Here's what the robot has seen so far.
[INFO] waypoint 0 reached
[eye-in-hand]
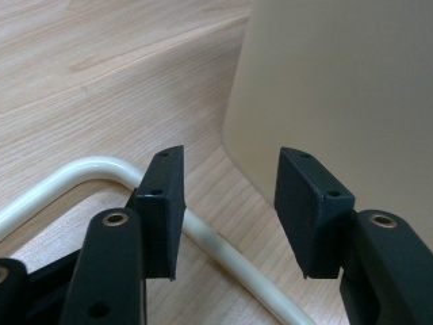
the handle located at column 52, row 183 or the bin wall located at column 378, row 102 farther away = the handle
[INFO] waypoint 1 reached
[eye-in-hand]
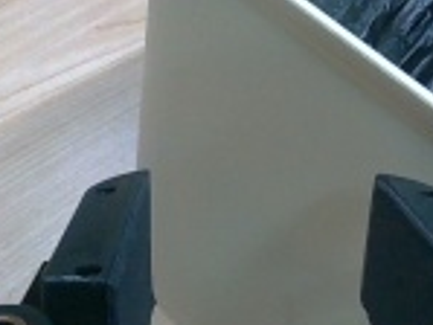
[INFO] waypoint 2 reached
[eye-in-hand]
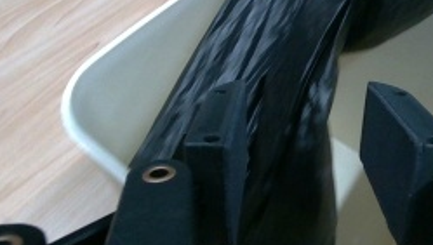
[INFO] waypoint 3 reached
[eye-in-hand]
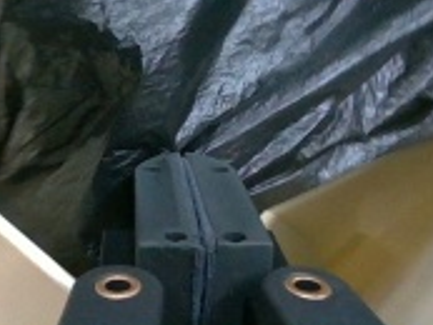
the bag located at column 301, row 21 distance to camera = 0.152 m
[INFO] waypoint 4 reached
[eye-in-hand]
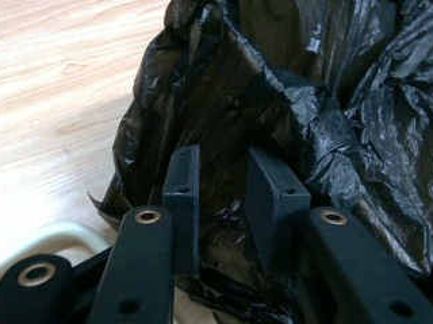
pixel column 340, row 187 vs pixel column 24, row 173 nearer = pixel column 340, row 187
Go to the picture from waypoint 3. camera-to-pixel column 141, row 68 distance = 0.129 m
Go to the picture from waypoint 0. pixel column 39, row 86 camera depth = 0.177 m
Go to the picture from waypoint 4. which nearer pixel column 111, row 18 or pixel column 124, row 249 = pixel column 124, row 249
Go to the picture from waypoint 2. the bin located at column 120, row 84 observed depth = 0.164 m
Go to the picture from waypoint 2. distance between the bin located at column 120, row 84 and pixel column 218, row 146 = 0.101 m
